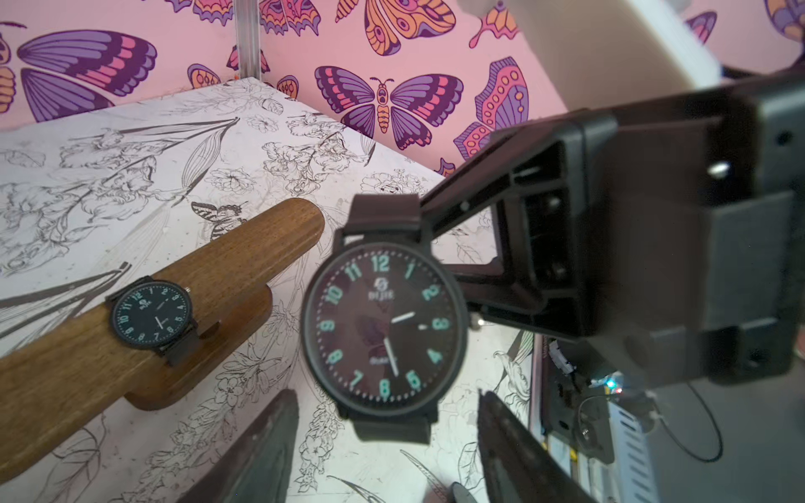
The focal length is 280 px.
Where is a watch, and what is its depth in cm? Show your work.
Position in the image: (152, 322)
Edge pixels: (134, 282), (179, 362)
Span in pixels = √((179 − 134)² + (362 − 282)²) = 92 px
Actual span ≈ 5.6 cm
Depth = focal length × actual span ÷ span in pixels = 280 × 5.6 ÷ 92 = 17.0 cm
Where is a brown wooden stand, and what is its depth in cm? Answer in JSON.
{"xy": [76, 369], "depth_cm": 15.3}
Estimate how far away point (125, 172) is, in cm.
36.6
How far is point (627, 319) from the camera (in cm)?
7.8
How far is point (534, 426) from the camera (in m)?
0.29
